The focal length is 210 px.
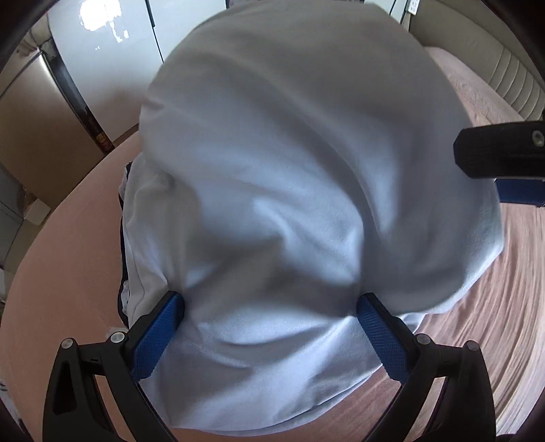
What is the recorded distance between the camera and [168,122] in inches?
3.54

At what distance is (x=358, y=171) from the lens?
8.6 centimetres

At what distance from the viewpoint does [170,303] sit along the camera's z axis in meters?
0.09

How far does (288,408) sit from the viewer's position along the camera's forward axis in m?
0.10

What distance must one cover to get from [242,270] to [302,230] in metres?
0.03

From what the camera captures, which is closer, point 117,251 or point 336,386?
point 336,386

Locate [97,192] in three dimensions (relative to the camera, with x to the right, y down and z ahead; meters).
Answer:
(-0.217, -0.049, 0.195)

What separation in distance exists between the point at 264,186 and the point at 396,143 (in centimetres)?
6.5

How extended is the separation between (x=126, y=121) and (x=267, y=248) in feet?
4.41

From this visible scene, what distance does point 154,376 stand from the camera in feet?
0.29

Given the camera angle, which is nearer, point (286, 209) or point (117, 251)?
point (286, 209)

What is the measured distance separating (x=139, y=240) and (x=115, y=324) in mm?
108

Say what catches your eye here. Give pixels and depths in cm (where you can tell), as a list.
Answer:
- padded headboard [504,74]
- metallic cabinet [37,135]
- pale blue-white garment [279,210]: 9.2 cm
- pink bed [67,279]

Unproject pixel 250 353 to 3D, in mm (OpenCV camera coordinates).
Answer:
(-10, 63, 94)

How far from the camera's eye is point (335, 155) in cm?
8.5

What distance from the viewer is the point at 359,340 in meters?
0.11

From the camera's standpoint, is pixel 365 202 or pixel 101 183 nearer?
pixel 365 202

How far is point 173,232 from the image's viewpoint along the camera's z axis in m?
0.10
